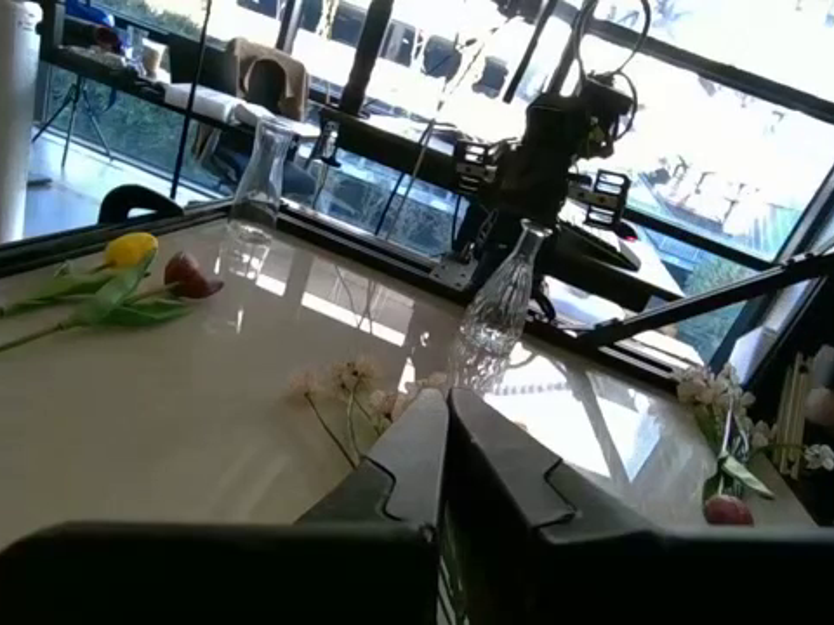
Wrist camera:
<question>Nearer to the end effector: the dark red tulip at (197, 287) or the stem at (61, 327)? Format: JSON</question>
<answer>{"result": "stem"}</answer>
